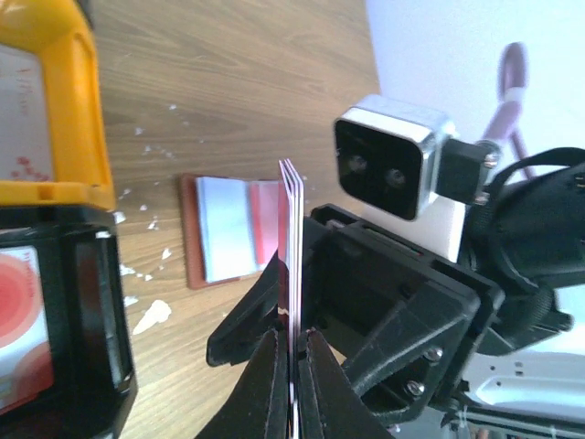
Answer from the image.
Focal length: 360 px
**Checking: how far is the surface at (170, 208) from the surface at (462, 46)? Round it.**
around 67 cm

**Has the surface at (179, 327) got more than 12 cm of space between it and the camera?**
yes

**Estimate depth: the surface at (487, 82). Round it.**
around 67 cm

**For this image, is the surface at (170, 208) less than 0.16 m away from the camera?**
no

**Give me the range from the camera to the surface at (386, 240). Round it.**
around 17 cm

